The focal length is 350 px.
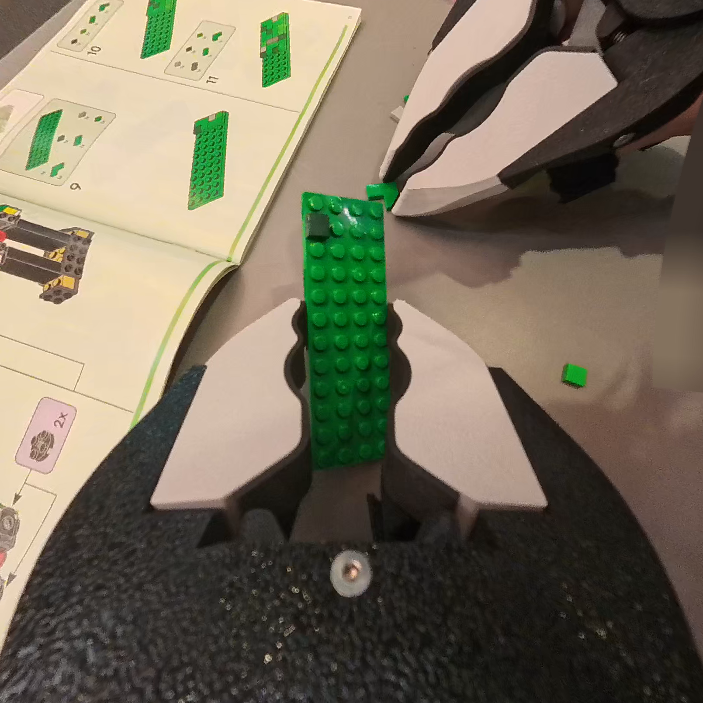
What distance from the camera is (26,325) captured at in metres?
0.141

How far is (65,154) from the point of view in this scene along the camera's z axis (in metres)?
0.179

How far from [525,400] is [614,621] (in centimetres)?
4.3

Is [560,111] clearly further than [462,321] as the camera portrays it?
No

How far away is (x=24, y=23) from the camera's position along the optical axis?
8.30 inches

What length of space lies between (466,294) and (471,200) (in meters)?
0.042

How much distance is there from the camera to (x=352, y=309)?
0.416 ft

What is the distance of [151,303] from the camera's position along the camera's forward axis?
14.2cm

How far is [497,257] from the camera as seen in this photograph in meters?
0.171

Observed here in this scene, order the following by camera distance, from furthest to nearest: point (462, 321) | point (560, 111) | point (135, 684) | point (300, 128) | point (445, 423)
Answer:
point (300, 128), point (462, 321), point (560, 111), point (445, 423), point (135, 684)

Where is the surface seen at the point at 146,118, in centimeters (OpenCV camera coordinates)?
(-11.5, -13.2, 18.8)

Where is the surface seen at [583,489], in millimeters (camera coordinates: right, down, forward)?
(43, 25, 67)

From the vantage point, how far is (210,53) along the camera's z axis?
0.674ft

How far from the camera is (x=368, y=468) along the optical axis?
0.142m

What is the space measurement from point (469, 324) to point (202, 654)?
0.144 m

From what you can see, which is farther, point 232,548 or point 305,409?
point 305,409

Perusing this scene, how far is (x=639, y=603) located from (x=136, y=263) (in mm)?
179

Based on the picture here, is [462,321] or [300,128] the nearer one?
[462,321]

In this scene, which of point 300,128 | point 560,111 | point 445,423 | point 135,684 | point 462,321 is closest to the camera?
point 135,684

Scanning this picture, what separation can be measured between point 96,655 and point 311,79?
253mm

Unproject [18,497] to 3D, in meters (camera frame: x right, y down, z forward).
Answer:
(-0.123, 0.053, 0.133)

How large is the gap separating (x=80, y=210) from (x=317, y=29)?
0.184 metres

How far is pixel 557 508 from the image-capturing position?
64 millimetres
